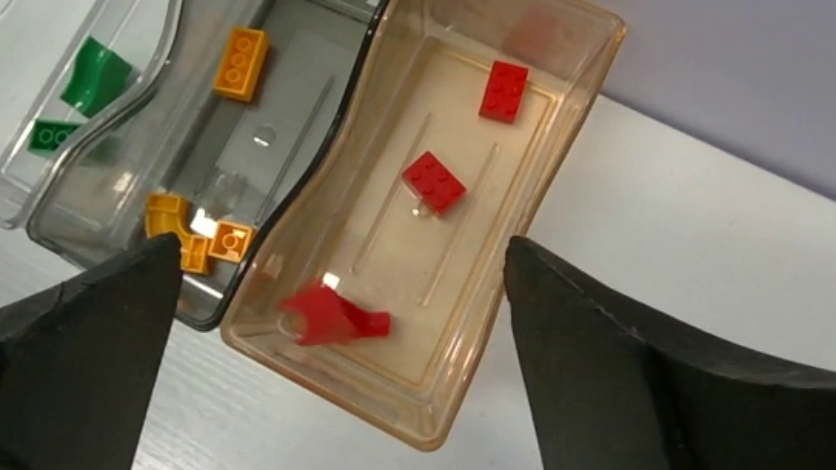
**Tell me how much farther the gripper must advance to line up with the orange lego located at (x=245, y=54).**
That'd be 0.140 meters.

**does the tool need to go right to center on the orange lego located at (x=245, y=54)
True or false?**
false

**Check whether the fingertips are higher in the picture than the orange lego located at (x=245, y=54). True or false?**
False.

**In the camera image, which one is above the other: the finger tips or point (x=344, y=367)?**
In the camera image, the finger tips are above point (x=344, y=367).

